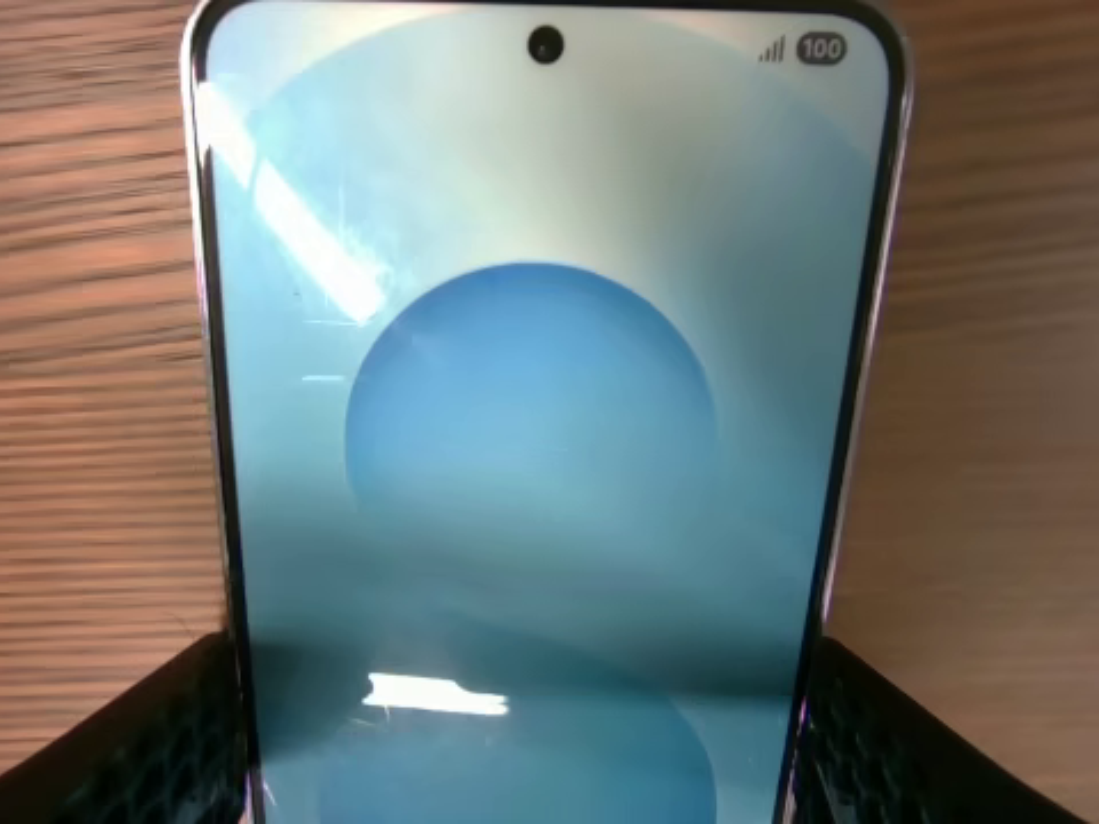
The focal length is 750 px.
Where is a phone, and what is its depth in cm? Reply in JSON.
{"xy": [546, 202], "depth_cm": 7.3}
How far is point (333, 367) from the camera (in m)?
0.078
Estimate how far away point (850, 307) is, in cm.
7.5
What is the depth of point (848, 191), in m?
0.072
